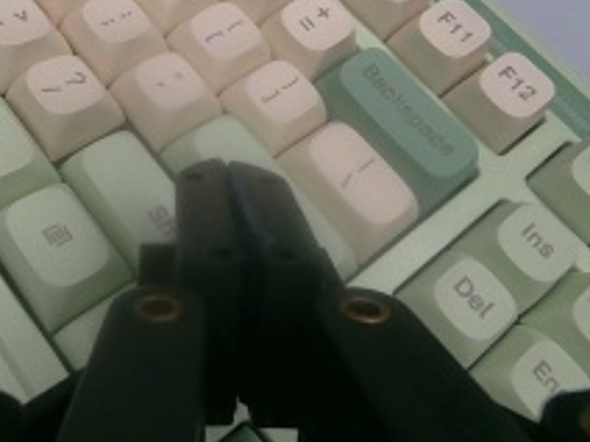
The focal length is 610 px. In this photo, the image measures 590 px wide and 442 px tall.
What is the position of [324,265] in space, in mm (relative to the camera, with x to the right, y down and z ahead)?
(3, 6, 81)

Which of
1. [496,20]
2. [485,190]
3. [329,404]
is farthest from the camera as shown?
[496,20]

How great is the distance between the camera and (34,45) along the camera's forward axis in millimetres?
111

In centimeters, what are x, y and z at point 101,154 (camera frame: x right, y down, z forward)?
(-3.6, -1.2, 10.7)

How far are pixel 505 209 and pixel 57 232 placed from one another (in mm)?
90

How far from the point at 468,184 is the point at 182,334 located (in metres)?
0.09

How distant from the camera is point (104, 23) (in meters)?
0.12

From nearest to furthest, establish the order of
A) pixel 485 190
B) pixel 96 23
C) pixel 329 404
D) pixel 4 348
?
pixel 329 404, pixel 4 348, pixel 96 23, pixel 485 190

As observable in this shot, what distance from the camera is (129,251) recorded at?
10.3 cm

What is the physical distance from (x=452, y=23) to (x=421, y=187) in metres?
0.04

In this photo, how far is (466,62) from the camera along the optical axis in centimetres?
14.6

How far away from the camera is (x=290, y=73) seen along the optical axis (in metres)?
0.13

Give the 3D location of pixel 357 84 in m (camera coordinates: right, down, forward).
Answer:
(0.013, -0.029, 0.133)

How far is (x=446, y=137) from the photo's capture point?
0.13 m

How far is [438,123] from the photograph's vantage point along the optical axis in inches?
5.28

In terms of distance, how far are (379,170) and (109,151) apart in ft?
0.18

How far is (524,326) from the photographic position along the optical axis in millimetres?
127

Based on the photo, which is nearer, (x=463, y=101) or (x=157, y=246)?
(x=157, y=246)

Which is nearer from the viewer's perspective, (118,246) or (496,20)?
(118,246)

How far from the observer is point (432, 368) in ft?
0.22

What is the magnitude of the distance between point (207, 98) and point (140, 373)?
0.238ft

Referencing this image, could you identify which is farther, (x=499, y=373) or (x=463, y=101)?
(x=463, y=101)

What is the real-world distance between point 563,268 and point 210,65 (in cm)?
8.0
